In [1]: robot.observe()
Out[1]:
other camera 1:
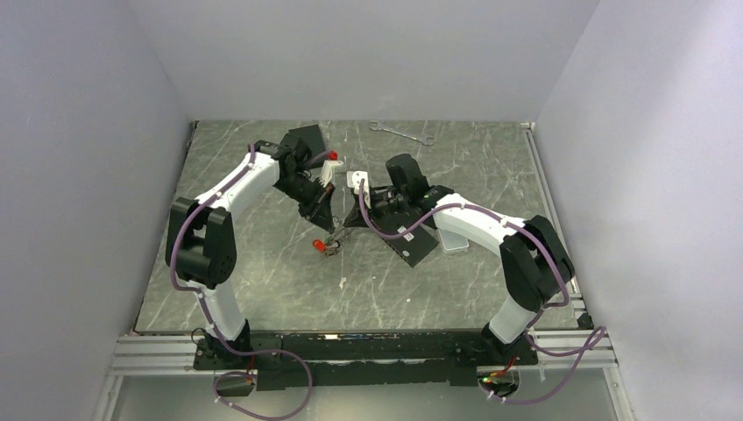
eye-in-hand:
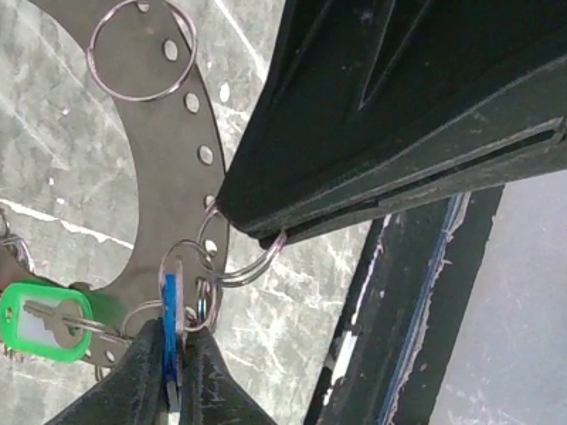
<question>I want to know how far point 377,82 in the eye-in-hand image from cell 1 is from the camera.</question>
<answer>105 millimetres or so.</answer>
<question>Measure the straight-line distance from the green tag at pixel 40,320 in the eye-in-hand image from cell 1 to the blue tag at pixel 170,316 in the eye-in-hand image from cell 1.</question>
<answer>roughly 62 millimetres</answer>
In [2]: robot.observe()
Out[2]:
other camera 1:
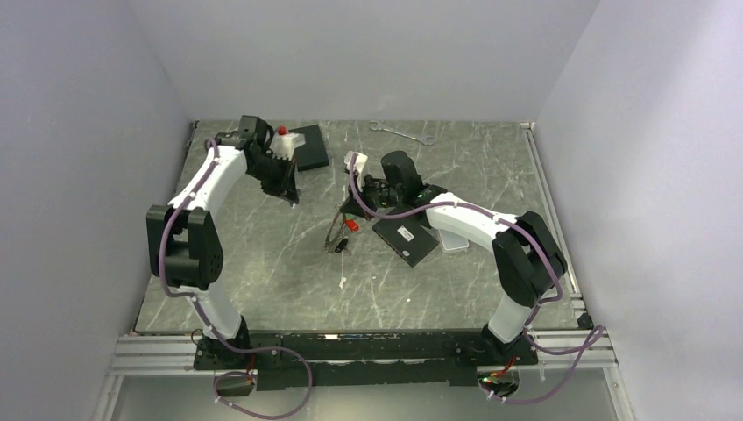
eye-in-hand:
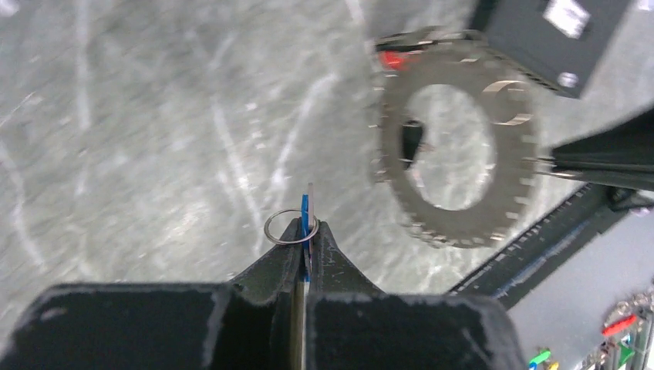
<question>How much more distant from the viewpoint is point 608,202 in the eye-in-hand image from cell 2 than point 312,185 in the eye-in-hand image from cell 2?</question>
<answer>Point 608,202 in the eye-in-hand image from cell 2 sits 205 millimetres further back.</answer>
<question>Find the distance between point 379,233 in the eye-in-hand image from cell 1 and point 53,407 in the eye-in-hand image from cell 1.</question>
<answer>approx 224 millimetres</answer>
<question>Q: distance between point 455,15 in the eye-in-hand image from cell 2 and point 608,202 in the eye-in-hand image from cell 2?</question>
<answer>~409 millimetres</answer>
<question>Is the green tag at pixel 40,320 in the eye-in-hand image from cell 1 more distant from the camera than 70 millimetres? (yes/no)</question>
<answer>yes</answer>
